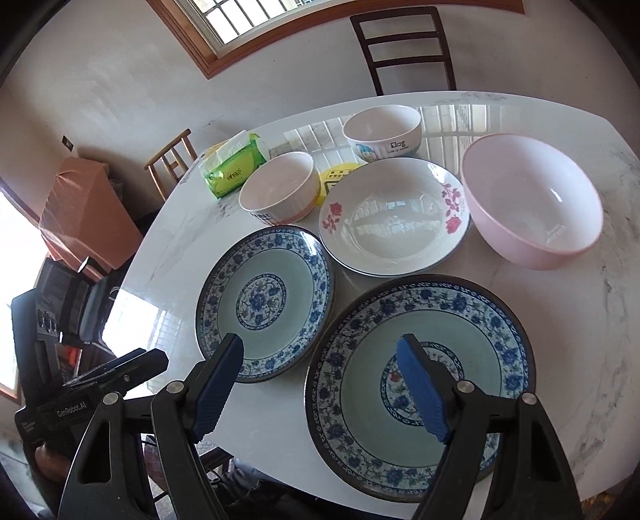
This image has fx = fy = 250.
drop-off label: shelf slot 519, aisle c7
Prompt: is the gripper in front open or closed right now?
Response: it's open, with its two fingers spread well apart.

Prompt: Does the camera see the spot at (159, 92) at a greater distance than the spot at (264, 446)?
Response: Yes.

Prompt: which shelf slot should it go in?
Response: slot 519

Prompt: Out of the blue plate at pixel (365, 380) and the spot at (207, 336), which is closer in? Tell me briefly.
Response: The blue plate at pixel (365, 380), it seems.

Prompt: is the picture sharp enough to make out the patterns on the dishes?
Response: yes, fairly sharp

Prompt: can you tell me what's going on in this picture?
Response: a black gripper with blue pads is held over a white marble-look table set with patterned plates, several bowls and a green packet, with chairs and a window behind.

